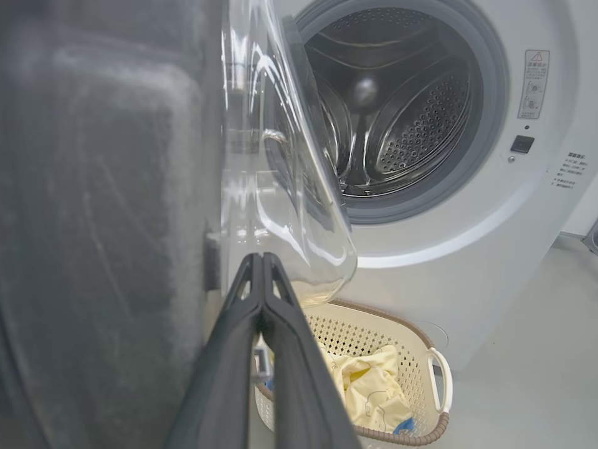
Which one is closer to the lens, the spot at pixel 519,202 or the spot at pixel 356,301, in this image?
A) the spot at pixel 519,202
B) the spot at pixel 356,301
A
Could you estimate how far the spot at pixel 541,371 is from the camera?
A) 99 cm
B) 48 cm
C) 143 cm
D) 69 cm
D
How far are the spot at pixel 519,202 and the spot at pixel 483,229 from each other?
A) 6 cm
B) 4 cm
A
